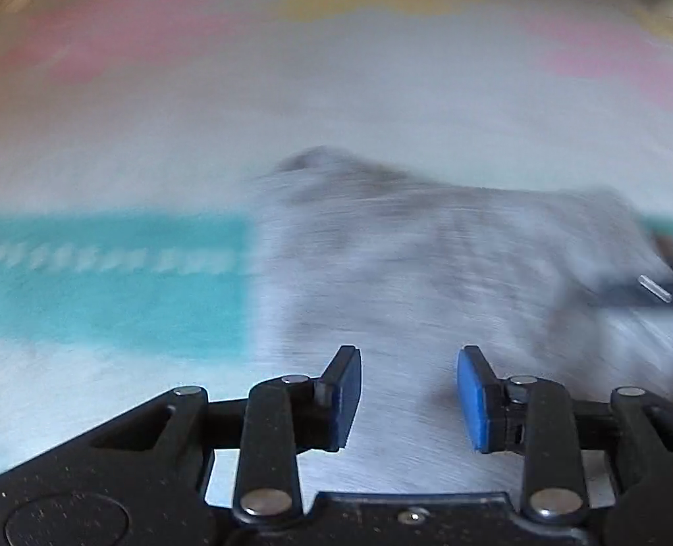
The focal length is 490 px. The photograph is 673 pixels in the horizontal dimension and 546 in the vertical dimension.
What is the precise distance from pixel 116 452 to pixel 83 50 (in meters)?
0.420

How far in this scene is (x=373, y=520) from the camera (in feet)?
0.201

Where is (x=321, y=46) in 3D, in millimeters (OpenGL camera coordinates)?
(-19, 191, -390)

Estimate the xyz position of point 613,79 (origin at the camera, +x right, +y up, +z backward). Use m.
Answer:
(0.278, 0.200, -0.420)

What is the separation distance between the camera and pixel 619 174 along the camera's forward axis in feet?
1.052

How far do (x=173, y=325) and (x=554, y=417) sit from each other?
182mm

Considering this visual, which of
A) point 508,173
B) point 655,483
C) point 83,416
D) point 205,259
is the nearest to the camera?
point 655,483

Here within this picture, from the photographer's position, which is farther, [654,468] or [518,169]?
[518,169]

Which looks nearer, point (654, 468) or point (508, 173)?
point (654, 468)

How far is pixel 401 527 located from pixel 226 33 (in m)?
0.430

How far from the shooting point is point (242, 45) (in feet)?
1.254

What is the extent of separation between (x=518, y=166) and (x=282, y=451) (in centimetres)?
28.8

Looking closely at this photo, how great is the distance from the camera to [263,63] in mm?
365

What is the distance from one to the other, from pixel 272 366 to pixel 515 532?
159 mm

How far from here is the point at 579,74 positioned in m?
0.414

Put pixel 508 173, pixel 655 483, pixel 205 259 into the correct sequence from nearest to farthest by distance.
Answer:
pixel 655 483 → pixel 205 259 → pixel 508 173

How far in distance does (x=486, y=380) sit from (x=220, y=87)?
1.013 feet

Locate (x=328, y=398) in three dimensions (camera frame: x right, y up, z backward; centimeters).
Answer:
(-0.2, -2.8, -10.6)

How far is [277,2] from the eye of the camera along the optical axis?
0.444 meters

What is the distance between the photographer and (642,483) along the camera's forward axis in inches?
2.27

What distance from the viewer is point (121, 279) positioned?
0.234 meters

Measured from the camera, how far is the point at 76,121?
309 mm
